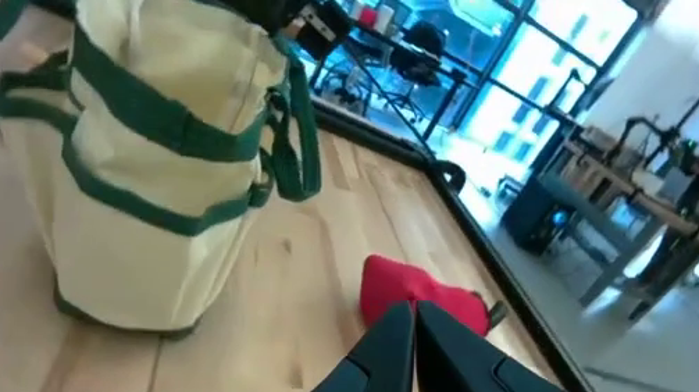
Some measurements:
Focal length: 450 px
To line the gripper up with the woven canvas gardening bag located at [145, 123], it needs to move 10.1 cm to the left.
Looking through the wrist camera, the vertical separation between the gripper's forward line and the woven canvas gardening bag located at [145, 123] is 4.0 cm up.
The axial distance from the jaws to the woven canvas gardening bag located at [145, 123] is 8.4 cm.
